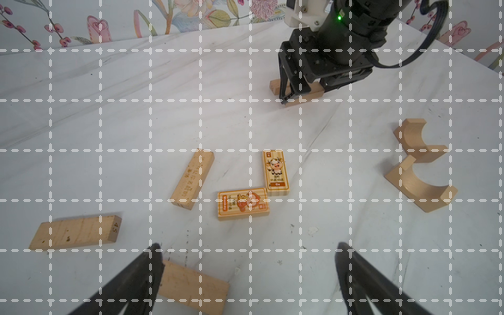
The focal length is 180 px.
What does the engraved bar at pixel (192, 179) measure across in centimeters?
2.8
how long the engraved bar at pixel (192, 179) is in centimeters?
7.6
